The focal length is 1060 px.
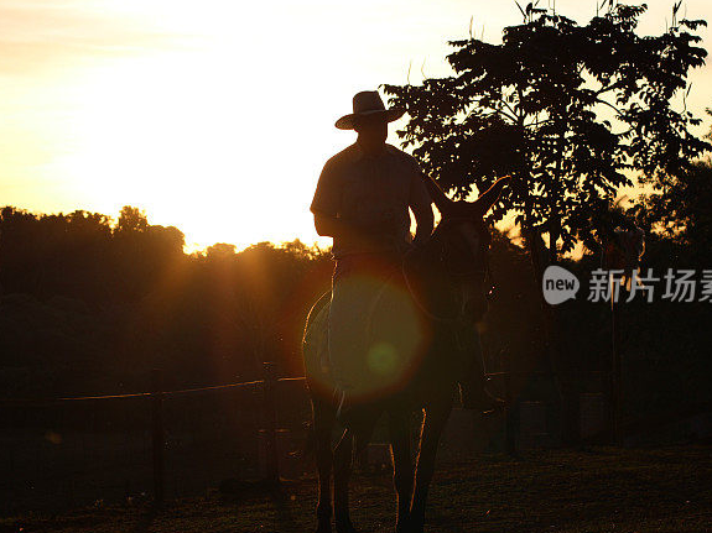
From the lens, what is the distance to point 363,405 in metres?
7.06

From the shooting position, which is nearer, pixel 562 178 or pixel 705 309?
pixel 562 178

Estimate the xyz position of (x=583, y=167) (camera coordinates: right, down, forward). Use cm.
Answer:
(438, -190, 2058)

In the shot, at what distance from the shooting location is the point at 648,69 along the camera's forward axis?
21316mm

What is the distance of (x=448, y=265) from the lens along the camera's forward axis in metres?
6.58

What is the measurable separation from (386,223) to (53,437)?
1341 inches

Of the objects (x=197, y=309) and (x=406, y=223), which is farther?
(x=197, y=309)

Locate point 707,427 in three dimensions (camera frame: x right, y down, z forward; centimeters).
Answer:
(1405, 644, 4277)

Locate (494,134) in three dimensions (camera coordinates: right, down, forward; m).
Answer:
(2.69, -2.57, 20.74)

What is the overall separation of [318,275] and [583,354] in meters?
14.9

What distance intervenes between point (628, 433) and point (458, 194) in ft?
24.6

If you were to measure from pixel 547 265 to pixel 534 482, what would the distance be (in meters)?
9.53

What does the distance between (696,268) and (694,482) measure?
20946 millimetres

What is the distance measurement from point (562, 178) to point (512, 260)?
31203 millimetres

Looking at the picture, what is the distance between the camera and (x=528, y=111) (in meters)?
21.3

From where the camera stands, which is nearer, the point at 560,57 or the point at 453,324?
the point at 453,324

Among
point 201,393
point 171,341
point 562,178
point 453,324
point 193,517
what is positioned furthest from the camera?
point 171,341

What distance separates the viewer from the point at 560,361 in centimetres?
2342

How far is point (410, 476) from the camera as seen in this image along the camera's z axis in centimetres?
759

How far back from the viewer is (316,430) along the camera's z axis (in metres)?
8.17

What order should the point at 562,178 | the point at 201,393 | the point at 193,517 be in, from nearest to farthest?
the point at 193,517 → the point at 201,393 → the point at 562,178

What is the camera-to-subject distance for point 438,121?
21.8 meters

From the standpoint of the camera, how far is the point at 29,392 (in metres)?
52.0
